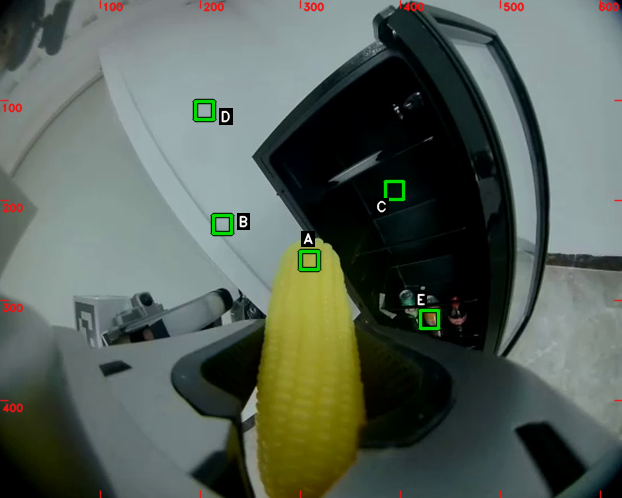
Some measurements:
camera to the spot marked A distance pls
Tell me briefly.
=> Its depth is about 10.9 centimetres.
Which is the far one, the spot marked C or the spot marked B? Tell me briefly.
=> The spot marked B is more distant.
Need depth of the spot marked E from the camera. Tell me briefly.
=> About 54.0 centimetres.
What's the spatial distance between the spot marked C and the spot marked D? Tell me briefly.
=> Roughly 93.3 centimetres in a straight line.
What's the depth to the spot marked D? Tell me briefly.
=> About 58.6 centimetres.
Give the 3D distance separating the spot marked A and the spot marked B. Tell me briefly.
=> roughly 70.8 centimetres
